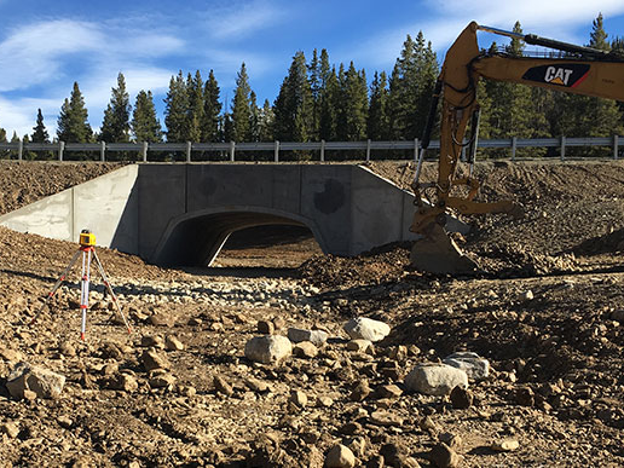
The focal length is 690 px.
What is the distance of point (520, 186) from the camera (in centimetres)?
2166

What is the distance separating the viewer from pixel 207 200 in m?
23.4

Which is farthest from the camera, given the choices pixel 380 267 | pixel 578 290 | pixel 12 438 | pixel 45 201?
pixel 45 201

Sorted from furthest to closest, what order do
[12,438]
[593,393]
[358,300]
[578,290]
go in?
[358,300], [578,290], [593,393], [12,438]

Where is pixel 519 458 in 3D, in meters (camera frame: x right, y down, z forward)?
(1.63, 1.77, 5.55)

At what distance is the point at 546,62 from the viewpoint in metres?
13.4

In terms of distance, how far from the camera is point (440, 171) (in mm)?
13910

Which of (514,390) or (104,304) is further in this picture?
(104,304)

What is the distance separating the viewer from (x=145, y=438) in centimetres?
578

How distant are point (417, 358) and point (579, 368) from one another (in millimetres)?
2097

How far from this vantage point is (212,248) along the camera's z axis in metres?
30.0

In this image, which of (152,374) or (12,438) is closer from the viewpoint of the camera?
(12,438)

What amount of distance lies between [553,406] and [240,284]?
37.0ft

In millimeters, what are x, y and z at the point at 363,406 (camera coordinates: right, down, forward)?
(505, 1715, 6885)

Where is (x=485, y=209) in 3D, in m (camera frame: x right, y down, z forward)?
(3.30, -0.46, 13.42)

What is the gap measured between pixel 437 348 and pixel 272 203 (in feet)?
46.6

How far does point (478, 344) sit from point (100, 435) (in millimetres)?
5164

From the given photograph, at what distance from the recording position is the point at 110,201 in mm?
23103

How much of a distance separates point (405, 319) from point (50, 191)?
50.1 ft

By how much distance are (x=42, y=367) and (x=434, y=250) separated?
823cm

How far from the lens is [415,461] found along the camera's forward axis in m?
5.31

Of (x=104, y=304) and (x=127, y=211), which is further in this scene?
(x=127, y=211)

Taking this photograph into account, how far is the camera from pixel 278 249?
124ft
